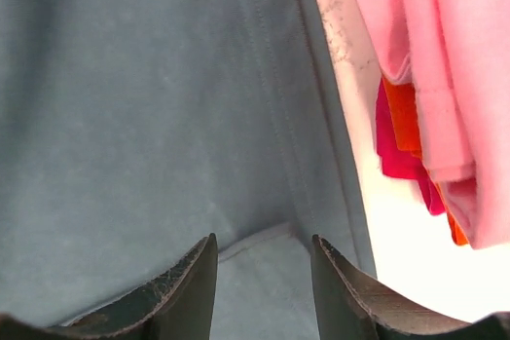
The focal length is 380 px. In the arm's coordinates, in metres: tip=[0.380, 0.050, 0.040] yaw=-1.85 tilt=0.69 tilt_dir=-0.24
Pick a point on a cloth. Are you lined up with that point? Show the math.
Cloth: pixel (495, 76)
Spot straight below the gripper: (265, 229)
Offset right in the picture ≈ 0.062 m
Offset up in the picture ≈ 0.059 m
Picture right, in the arm's axes = (cos(yaw), sin(yaw)) = (cos(-1.85), sin(-1.85)) = (-0.276, -0.961)
Picture up, in the arm's axes = (-sin(yaw), cos(yaw)) = (0.961, -0.276)
Move = offset right * picture right + offset up * picture up = 0.062 * (-0.276, -0.961) + 0.059 * (0.961, -0.276) = (0.040, -0.076) m
Goal = tip + move = (0.380, 0.050) + (0.040, -0.076) = (0.420, -0.026) m
Distance to move = sqrt(0.040^2 + (-0.076)^2) = 0.086 m
Lined up (within 0.02 m)? 0.086 >= 0.02, so no
